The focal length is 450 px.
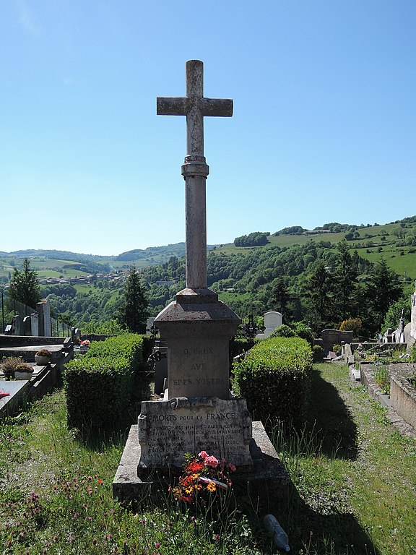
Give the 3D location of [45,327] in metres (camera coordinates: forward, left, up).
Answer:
(21.48, 7.86, -2.39)

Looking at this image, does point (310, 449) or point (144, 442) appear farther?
point (310, 449)

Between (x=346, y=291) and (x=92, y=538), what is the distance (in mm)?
42878

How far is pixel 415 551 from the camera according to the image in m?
4.13

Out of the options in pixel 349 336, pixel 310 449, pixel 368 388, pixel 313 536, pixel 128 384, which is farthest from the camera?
pixel 349 336

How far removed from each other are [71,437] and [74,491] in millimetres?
2879

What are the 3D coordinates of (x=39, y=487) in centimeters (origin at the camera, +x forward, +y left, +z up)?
(526, 199, -248)

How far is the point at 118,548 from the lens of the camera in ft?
12.4

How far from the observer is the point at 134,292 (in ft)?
132

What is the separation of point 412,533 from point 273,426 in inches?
133

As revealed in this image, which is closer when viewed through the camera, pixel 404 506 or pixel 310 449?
pixel 404 506

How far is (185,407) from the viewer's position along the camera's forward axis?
200 inches

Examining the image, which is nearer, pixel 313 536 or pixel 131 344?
pixel 313 536

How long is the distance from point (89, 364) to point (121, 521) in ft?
13.8

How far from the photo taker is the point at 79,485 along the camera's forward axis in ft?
16.0

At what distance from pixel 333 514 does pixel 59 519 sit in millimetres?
2823

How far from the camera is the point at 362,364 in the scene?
13930 mm

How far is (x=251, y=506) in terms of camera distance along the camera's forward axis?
4.66 metres

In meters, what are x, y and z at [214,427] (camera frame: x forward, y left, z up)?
(5.11, -0.07, -1.72)

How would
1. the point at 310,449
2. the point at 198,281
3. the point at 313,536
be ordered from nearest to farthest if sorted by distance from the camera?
the point at 313,536, the point at 198,281, the point at 310,449

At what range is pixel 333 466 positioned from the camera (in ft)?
20.1

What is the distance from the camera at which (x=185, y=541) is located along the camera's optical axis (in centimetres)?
389

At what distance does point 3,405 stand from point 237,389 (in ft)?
14.4
